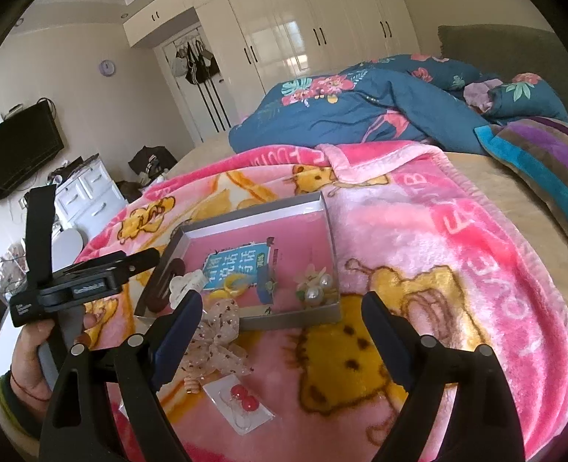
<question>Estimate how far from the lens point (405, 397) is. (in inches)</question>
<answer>Around 5.6 inches.</answer>
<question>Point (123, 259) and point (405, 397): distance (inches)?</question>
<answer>Estimated: 11.0 inches.</answer>
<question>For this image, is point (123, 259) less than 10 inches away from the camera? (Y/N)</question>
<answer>Y</answer>
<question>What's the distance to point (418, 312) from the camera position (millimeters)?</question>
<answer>202 millimeters from the camera.</answer>
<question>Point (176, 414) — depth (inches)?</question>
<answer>Maybe 7.0 inches.</answer>
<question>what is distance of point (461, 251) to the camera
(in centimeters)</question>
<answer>Its depth is about 24.0 centimeters.</answer>
